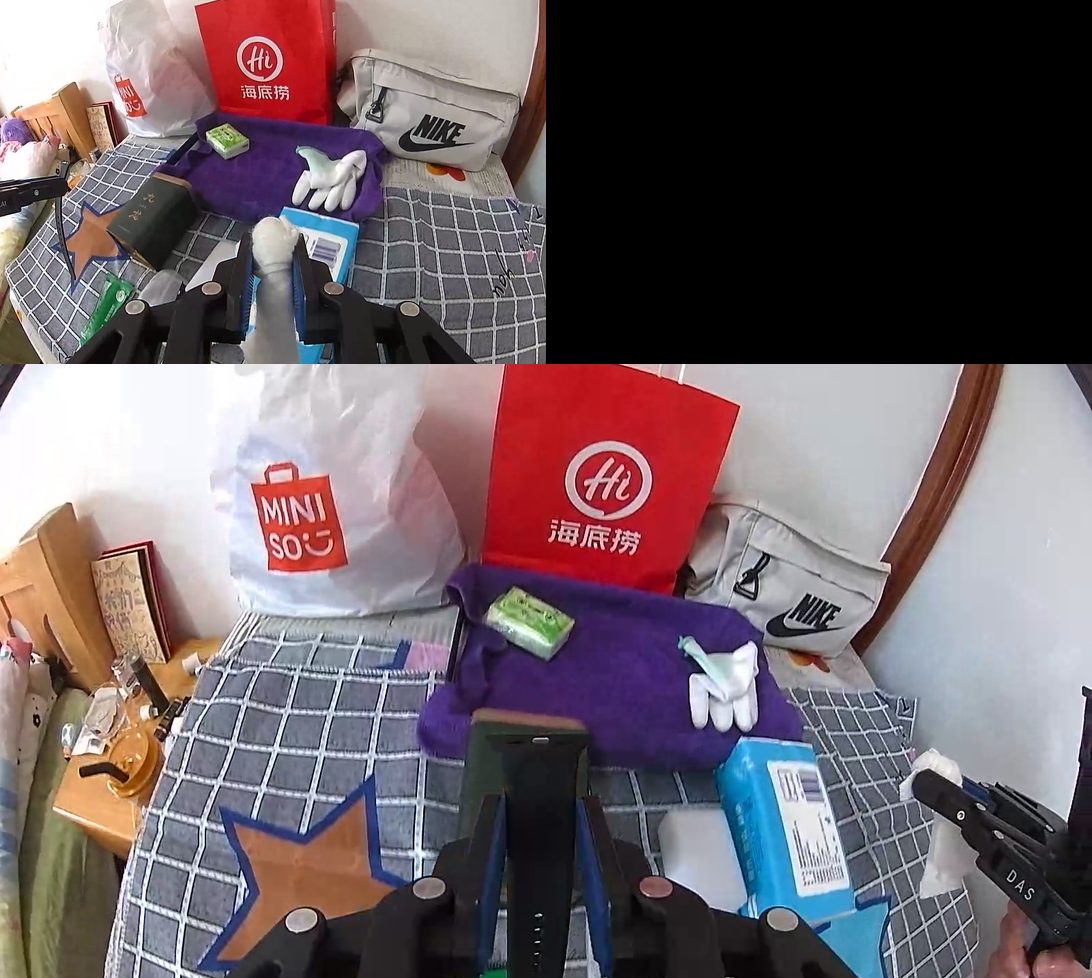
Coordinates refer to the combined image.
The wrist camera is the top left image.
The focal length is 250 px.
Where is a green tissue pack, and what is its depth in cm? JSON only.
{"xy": [227, 139], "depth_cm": 44.4}
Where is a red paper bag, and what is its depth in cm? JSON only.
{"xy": [267, 64], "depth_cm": 40.1}
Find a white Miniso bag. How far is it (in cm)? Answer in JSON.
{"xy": [145, 84], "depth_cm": 40.6}
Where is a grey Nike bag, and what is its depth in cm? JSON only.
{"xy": [428, 117], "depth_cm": 33.8}
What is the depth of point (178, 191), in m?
0.318
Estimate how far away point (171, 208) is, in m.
0.304
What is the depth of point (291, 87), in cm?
41.7
